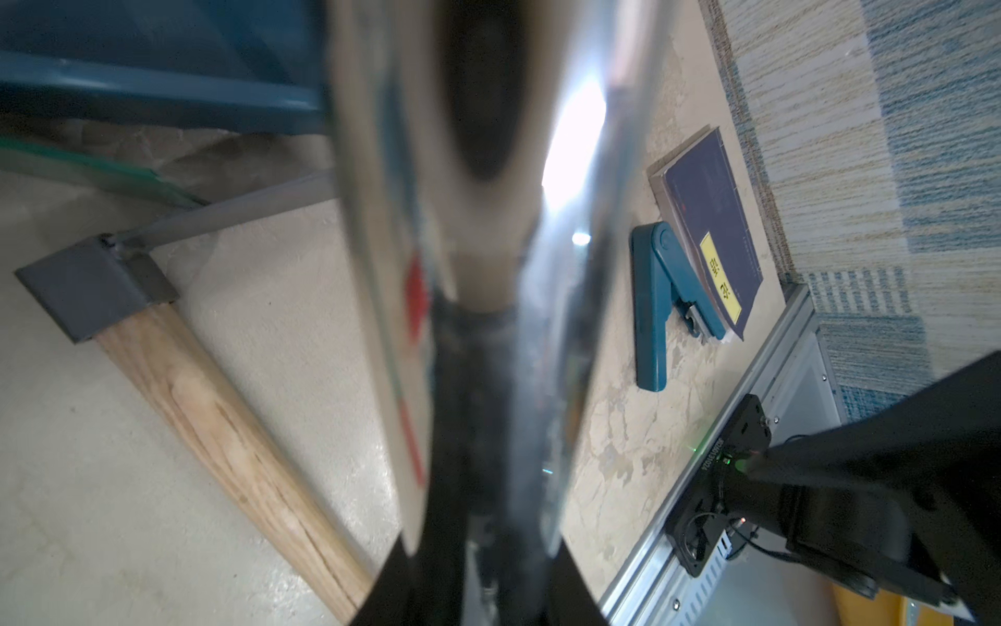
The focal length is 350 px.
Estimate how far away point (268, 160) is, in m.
0.187
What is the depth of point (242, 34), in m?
0.183
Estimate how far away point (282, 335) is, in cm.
19.0
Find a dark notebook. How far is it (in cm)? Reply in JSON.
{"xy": [693, 183], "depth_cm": 35.4}
